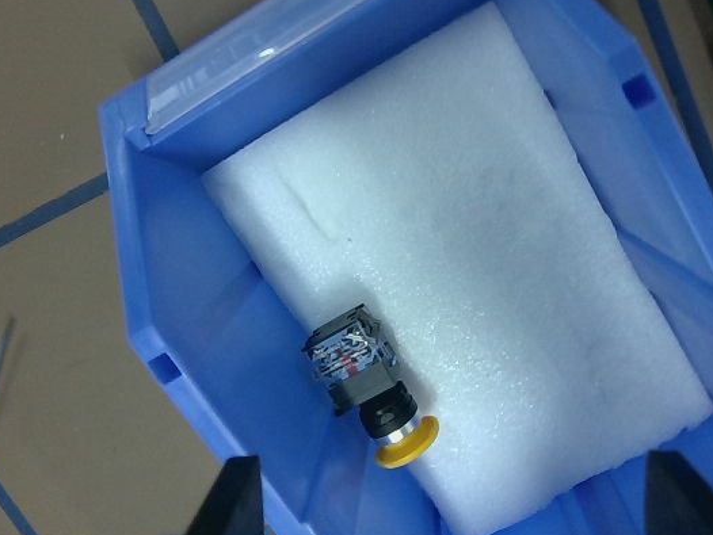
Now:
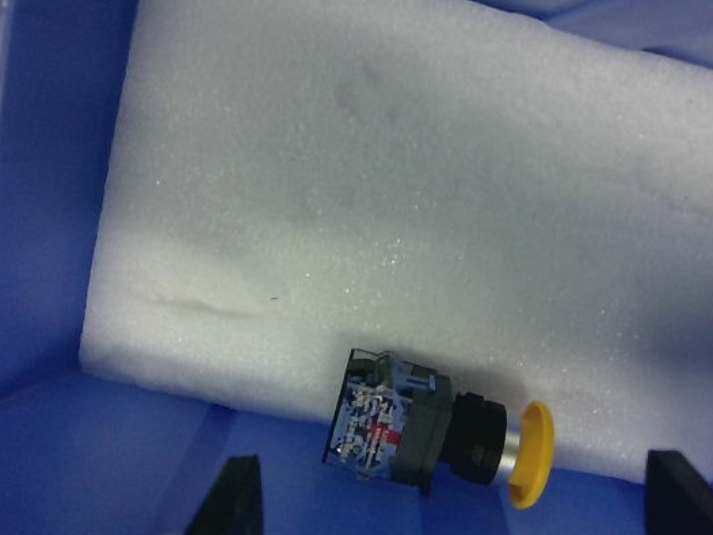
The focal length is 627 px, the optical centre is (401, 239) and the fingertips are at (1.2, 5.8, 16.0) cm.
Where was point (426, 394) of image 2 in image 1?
[388, 363]
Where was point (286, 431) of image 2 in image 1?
[276, 311]
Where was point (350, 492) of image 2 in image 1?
[301, 379]
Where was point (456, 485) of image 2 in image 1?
[353, 422]
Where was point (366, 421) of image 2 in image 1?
[347, 350]
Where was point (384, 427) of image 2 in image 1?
[353, 361]
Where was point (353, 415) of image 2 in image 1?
[343, 340]
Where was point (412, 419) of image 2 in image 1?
[372, 369]
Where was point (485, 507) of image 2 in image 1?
[358, 445]
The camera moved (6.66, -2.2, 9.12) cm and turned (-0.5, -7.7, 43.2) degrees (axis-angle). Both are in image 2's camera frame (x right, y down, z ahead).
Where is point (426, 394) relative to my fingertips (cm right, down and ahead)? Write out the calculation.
Match in image 1: (388, 363)
Lens distortion: small
Corrected for the turn = (388, 363) rotated by (0.5, 7.7, -43.2) degrees = (553, 304)
Disparity in x = 553 - 426 = 127 px
Pixels from centre = 553 - 401 = 152 px
Depth = (focal length · move right - pixels from centre · move ahead) / disparity = (627 · 6.66 - 152 · 9.12) / 127 = (4175.82 - 1386.24) / 127 = 2789.58 / 127 = 22.0 cm
Right of the camera = (x - centre x) · depth / focal length = (426 - 401) · 22.0 / 627 = 0.9 cm
Down from the camera = (y - centre y) · depth / focal length = (394 - 239) · 22.0 / 627 = 5.4 cm
From the fingertips = (right, down, depth) - fingertips = (0.9, 5.4, 22.0) - (1.2, 5.8, 16.0) = (-0.3, -0.4, 6.0) cm
Between the fingers? no
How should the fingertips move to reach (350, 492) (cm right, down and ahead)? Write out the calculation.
Match in image 1: (301, 379)
Lens distortion: small
Corrected for the turn = (301, 379) rotated by (0.5, 7.7, -43.2) degrees = (499, 374)
Disparity in x = 499 - 350 = 149 px
Pixels from centre = 499 - 401 = 98 px
Depth = (focal length · move right - pixels from centre · move ahead) / disparity = (627 · 6.66 - 98 · 9.12) / 149 = (4175.82 - 893.76) / 149 = 3282.06 / 149 = 22.0 cm
Right of the camera = (x - centre x) · depth / focal length = (350 - 401) · 22.0 / 627 = -1.8 cm
Down from the camera = (y - centre y) · depth / focal length = (492 - 239) · 22.0 / 627 = 8.9 cm
From the fingertips = (right, down, depth) - fingertips = (-1.8, 8.9, 22.0) - (1.2, 5.8, 16.0) = (-3.0, 3.1, 6.0) cm
Between the fingers? no
